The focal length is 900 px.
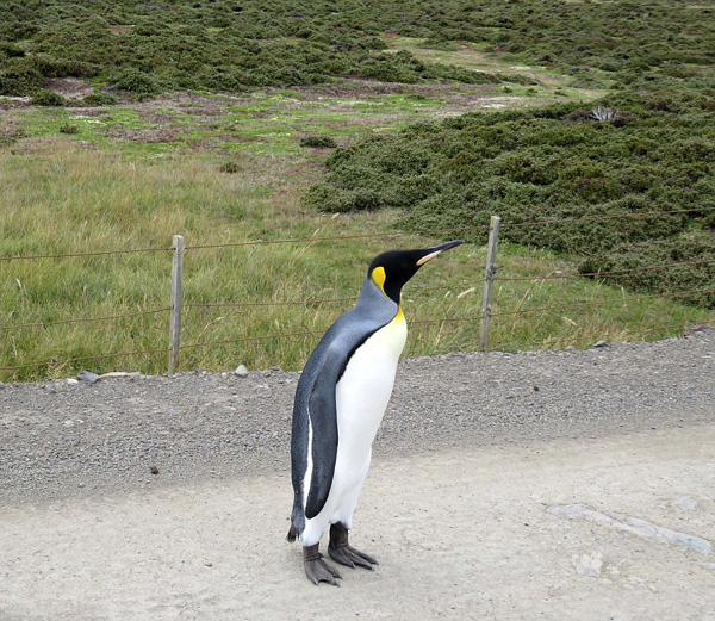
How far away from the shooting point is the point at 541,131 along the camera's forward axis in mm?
18547

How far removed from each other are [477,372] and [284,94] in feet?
70.3

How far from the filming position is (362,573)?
14.9 feet

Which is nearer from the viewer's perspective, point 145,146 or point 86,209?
point 86,209

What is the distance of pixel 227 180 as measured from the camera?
53.5ft

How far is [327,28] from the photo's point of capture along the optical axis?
42.6 metres

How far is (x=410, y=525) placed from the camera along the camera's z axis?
199 inches

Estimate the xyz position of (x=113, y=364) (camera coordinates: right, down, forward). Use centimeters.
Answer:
(-206, 45, 759)

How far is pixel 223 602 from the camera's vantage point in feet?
13.7

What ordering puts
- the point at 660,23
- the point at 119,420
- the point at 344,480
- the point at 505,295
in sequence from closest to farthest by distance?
1. the point at 344,480
2. the point at 119,420
3. the point at 505,295
4. the point at 660,23

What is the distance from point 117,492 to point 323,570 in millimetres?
1519

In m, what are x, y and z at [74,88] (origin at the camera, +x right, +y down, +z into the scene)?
(-7.80, -6.10, 24.70)

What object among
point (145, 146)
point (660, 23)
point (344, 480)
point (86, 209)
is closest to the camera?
point (344, 480)

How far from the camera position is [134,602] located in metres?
4.12

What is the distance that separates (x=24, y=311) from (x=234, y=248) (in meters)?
3.45

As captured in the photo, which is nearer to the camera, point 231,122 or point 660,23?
point 231,122

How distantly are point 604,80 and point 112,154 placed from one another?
22.8m

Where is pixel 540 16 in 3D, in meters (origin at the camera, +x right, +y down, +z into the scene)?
(10.78, -17.34, 52.84)

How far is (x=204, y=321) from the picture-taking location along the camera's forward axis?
879cm

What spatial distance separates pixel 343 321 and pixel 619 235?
9.99 meters

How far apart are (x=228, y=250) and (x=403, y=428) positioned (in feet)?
18.1

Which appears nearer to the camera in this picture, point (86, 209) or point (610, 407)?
point (610, 407)

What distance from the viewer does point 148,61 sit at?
2792 cm
